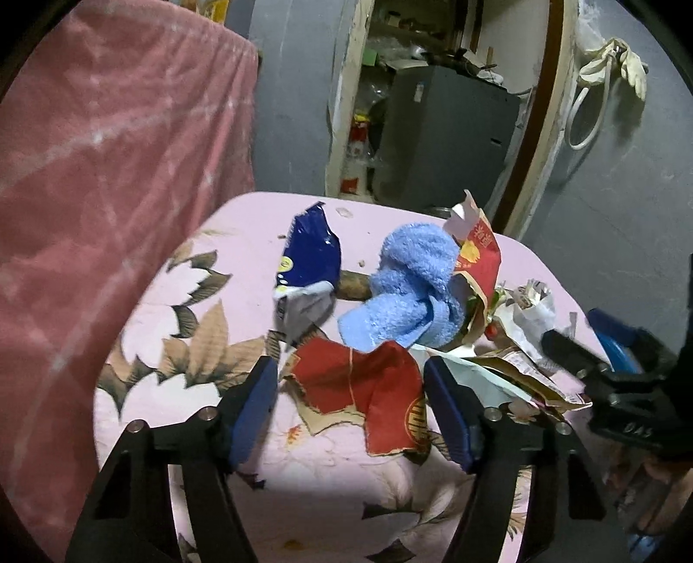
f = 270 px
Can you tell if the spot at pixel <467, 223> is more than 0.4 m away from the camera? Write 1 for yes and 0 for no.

0

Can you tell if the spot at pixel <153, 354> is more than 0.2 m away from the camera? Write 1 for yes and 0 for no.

0

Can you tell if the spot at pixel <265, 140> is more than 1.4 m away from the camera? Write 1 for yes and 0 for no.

0

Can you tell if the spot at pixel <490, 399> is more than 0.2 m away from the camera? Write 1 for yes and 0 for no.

0

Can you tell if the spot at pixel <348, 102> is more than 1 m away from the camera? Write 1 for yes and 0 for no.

0

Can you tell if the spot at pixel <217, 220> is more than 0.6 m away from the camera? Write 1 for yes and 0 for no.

0

